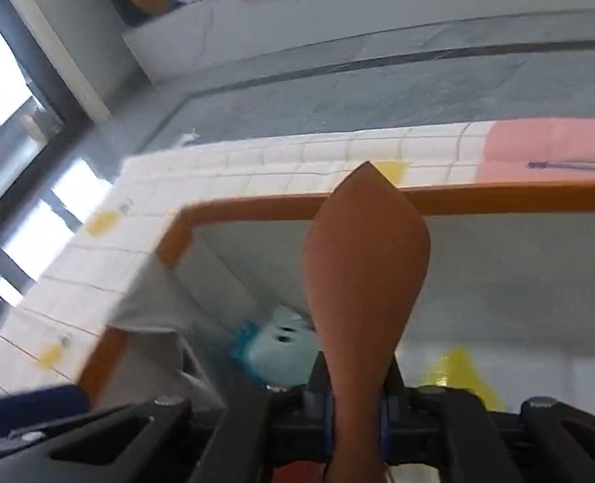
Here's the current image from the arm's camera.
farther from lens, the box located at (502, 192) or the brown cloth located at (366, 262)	The box.
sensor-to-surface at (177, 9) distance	6.3 ft.
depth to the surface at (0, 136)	8.3 ft.
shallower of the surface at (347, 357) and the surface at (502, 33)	The surface at (347, 357).
